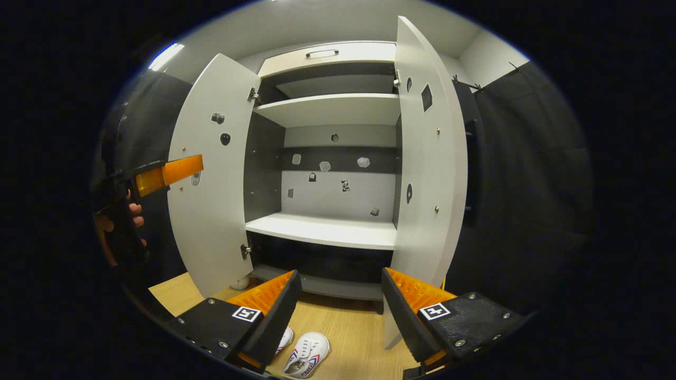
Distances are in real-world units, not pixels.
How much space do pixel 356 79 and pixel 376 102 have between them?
184mm

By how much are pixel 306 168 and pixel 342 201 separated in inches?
7.69

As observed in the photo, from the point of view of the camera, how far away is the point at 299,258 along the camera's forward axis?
61.1 cm

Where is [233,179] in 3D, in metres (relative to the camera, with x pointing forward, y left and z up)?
(0.414, 0.306, 0.049)

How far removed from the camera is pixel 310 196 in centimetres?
62.0

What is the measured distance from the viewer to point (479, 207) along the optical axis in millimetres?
487

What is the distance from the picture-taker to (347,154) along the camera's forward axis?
579 mm

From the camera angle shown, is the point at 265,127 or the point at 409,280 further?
the point at 265,127

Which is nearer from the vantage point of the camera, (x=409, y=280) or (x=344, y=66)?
(x=409, y=280)

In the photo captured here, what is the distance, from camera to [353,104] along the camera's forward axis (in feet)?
1.375

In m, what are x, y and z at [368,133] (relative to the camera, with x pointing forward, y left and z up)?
(0.559, -0.103, 0.247)

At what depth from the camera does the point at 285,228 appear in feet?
1.497

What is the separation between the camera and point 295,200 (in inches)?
25.01

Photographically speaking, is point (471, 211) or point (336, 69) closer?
point (336, 69)

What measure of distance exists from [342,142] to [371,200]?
254 mm

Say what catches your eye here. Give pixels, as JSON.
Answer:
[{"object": "shoe cabinet", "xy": [327, 221]}, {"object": "wooden floor", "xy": [354, 330]}]

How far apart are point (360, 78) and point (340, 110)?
17.4 centimetres

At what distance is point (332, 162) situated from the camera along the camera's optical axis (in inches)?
23.30
